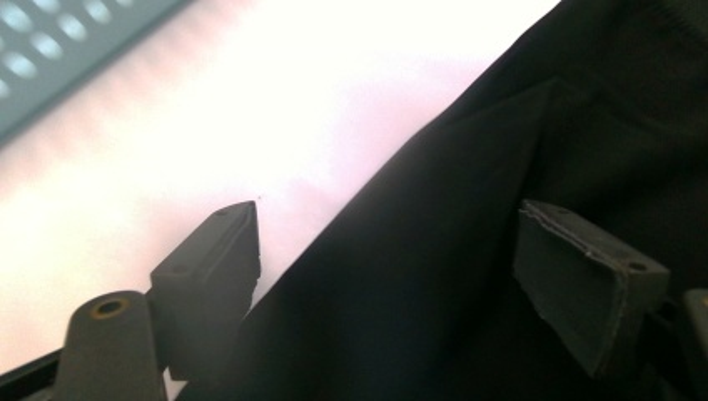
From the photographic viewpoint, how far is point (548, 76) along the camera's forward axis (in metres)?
0.12

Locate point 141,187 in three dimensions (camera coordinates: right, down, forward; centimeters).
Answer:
(-8.7, -0.6, 14.9)

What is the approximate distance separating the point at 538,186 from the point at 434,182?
0.03 metres

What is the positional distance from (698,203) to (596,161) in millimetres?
23

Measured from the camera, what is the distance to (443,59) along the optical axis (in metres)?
0.15

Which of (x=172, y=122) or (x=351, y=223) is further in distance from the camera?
(x=172, y=122)

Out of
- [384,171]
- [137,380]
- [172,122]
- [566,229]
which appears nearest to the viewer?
[137,380]

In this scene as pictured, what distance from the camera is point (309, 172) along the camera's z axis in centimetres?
13.6

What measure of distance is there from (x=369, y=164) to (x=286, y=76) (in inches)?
2.54

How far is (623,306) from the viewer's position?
6.3 cm

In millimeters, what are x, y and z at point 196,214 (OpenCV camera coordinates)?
(-59, 5, 137)

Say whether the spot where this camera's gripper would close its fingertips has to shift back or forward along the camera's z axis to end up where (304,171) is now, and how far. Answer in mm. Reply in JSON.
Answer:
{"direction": "forward", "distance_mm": 24}

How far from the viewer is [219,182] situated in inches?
5.59

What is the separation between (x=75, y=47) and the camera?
0.18 metres

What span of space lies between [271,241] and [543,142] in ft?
0.30

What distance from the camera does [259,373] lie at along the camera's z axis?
0.293 feet

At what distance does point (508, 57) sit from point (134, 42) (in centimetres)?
19.5

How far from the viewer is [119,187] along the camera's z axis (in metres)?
0.15

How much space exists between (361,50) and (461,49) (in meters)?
0.04

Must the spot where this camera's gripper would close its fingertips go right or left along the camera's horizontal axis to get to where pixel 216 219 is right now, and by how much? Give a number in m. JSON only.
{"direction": "left", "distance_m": 0.043}

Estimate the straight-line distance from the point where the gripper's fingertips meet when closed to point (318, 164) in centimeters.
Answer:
3.9

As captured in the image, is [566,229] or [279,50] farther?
[279,50]

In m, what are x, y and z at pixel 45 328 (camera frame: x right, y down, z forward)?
(-0.108, 0.045, 0.126)

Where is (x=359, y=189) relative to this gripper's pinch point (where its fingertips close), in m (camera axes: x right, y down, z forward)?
(-0.007, -0.012, 0.015)

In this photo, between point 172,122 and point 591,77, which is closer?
point 591,77

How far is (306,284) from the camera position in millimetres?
97

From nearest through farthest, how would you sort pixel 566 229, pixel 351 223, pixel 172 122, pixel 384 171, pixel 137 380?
pixel 137 380 < pixel 566 229 < pixel 351 223 < pixel 384 171 < pixel 172 122
